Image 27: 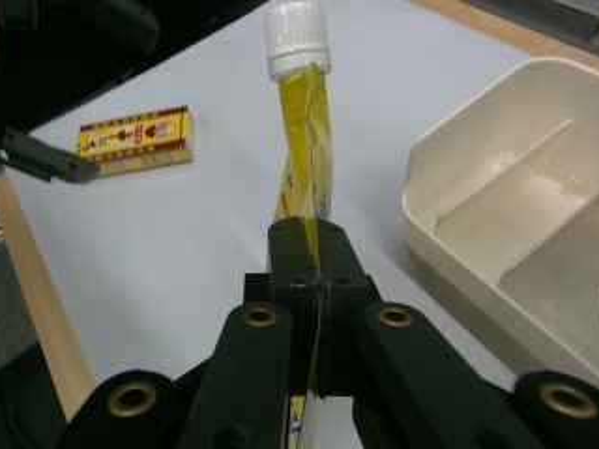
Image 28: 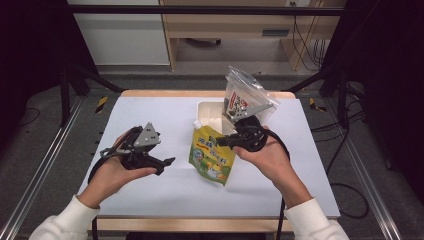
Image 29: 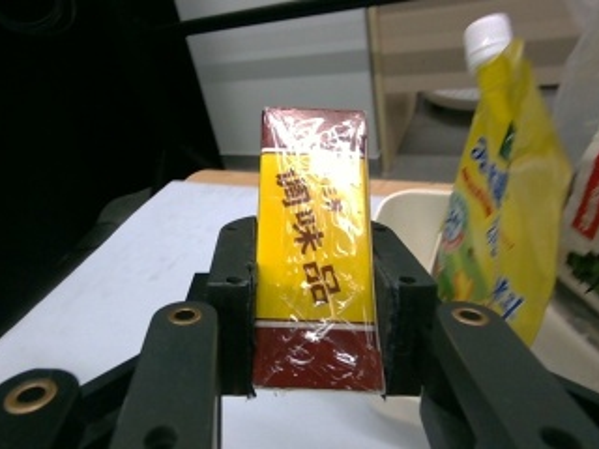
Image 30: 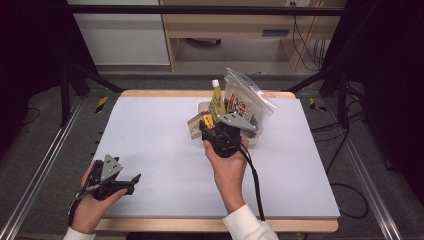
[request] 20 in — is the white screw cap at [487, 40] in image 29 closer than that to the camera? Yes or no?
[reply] yes
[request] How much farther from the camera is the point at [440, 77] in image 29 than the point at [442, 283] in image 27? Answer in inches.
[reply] 41.2
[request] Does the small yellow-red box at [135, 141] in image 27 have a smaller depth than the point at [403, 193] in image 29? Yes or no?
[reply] no
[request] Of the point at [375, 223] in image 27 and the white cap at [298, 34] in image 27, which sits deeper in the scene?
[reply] point at [375, 223] in image 27
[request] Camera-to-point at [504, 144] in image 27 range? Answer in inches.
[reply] 13.1
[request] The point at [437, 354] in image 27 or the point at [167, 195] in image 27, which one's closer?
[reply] point at [437, 354] in image 27
